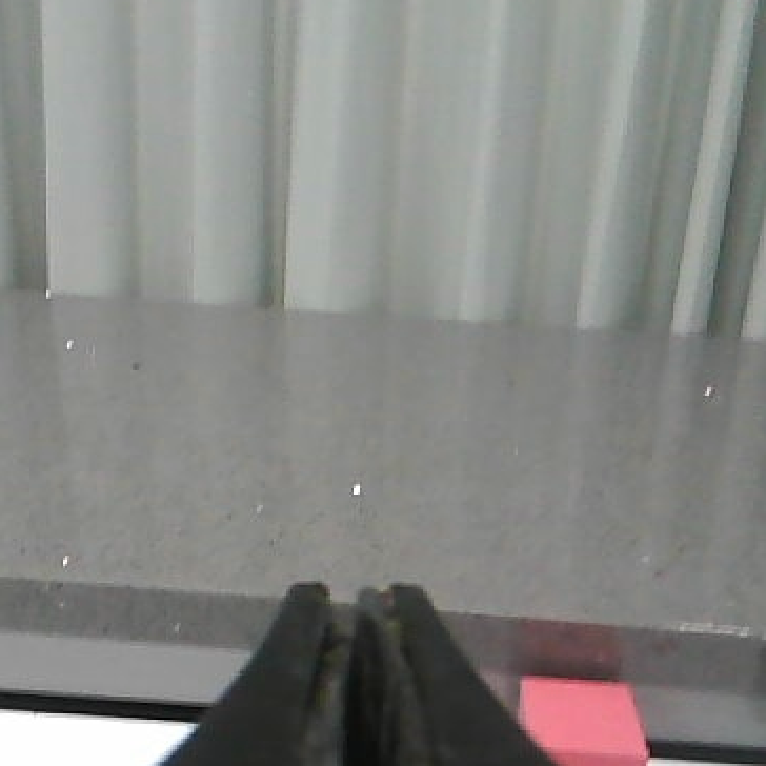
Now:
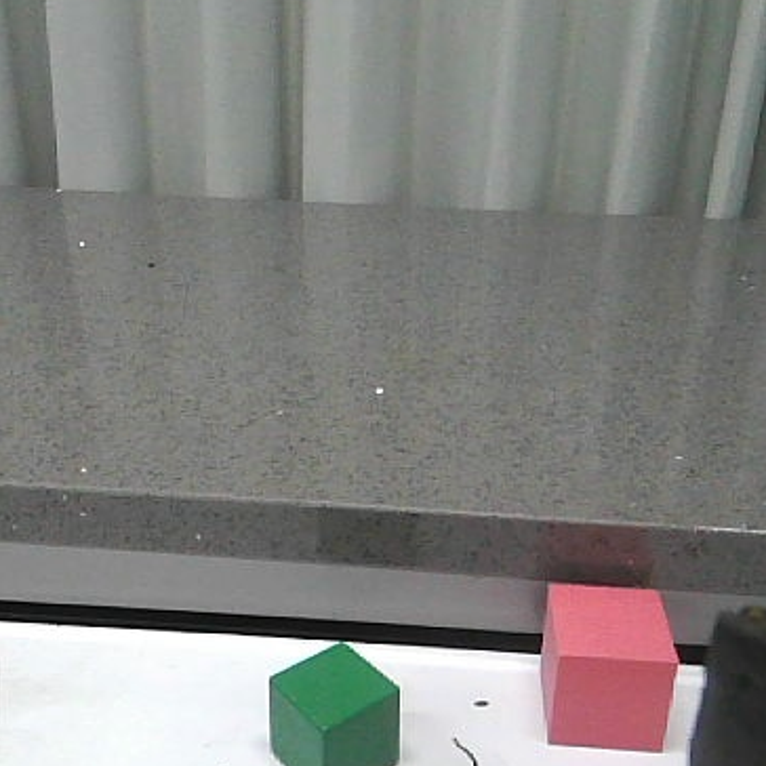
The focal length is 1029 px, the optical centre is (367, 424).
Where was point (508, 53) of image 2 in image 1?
[483, 175]
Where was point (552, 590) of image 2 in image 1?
[525, 684]
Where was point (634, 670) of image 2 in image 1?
[606, 763]
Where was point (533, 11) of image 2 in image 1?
[507, 137]
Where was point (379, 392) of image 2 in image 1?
[357, 491]
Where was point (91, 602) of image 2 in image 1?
[66, 695]
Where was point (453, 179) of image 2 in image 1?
[431, 291]
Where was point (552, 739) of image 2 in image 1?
out of view
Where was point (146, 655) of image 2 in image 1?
[119, 749]
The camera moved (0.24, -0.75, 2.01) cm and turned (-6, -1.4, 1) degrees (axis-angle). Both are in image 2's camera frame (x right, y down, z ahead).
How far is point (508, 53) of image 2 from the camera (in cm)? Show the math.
Match in image 1: (483, 175)
Lens distortion: small
Without the rotation = (483, 175) rotated by (6, 1.4, -1) degrees = (507, 54)
Parallax in x = 507 - 508 = -1 px, too small to triangulate
Estimated depth ≈ 105.8 cm
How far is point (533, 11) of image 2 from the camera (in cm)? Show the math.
Match in image 1: (507, 137)
Lens distortion: small
Without the rotation = (507, 137) rotated by (6, 1.4, -1) degrees = (532, 13)
Parallax in y = 13 - 11 = 2 px, too small to triangulate
Estimated depth ≈ 104.5 cm
